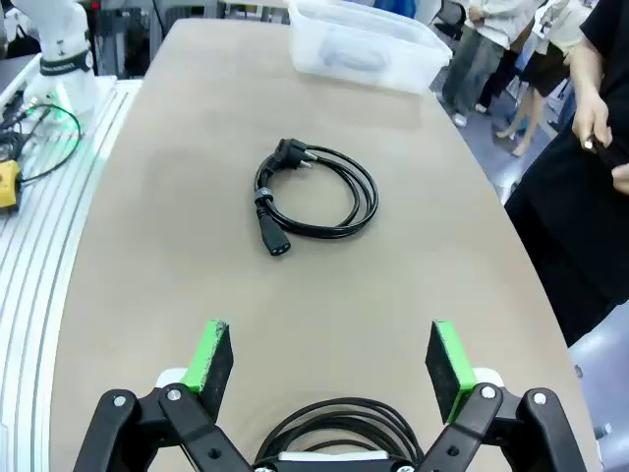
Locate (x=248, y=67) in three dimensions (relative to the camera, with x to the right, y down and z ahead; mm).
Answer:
(-132, -340, 615)

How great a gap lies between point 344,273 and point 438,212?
0.189 m

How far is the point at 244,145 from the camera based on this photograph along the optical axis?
47.5 centimetres

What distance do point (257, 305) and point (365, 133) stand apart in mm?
352

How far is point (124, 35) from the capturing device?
66.69 inches

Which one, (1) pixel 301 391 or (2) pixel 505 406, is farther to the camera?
(1) pixel 301 391

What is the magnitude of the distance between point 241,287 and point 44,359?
12.49 inches

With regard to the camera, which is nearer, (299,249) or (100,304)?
(100,304)

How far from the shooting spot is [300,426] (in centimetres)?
26.5

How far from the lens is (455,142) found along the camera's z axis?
2.027 feet

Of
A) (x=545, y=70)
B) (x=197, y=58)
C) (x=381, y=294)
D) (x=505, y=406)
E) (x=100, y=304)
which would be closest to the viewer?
(x=505, y=406)

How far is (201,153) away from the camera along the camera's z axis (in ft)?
1.467

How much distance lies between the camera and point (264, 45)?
0.693 meters

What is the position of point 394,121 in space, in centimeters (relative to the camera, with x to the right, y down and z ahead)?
(13.9, -22.2, 60.5)

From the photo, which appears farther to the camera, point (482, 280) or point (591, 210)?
point (591, 210)

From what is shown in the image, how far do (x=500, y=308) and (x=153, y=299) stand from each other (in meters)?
0.399

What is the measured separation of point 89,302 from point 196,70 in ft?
1.548

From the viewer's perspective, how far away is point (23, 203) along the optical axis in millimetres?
493

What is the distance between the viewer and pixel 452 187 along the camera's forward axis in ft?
1.733

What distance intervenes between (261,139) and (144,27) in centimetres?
220.6

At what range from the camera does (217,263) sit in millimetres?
357

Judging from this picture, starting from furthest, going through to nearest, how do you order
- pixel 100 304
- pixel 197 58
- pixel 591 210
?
1. pixel 197 58
2. pixel 591 210
3. pixel 100 304

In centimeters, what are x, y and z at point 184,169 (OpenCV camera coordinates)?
(-16.9, -9.6, 42.5)
